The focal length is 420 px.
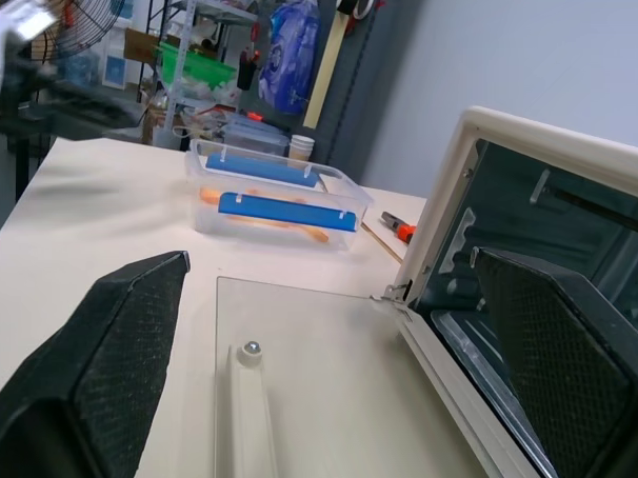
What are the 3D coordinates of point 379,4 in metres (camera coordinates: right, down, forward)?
(0.151, -0.587, 1.025)

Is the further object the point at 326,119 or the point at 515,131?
the point at 326,119

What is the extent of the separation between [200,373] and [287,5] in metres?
1.156

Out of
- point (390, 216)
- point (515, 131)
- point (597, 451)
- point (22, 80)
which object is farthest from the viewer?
point (390, 216)

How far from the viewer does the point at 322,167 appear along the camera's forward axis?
1.884ft

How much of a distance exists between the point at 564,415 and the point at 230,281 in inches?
12.51

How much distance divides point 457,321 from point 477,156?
4.92 inches

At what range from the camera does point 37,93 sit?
340 mm

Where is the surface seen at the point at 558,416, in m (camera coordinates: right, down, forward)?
(0.040, 0.030, 0.069)

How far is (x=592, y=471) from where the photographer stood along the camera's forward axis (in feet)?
0.207

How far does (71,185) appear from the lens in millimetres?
444

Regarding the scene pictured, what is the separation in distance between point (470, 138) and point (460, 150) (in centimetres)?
1.0

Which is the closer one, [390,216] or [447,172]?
[447,172]

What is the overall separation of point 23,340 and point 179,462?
0.410 ft

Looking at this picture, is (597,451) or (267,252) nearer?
(597,451)

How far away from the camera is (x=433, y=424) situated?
0.867 ft

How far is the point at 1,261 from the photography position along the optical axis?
0.302 m

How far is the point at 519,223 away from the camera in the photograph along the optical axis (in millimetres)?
325

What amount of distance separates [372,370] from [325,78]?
3.170 ft

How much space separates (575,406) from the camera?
6.5cm

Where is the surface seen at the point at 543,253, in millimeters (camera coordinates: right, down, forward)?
(187, 12, 346)

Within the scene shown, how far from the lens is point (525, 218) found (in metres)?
0.325

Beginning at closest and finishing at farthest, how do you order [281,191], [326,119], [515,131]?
[515,131], [281,191], [326,119]
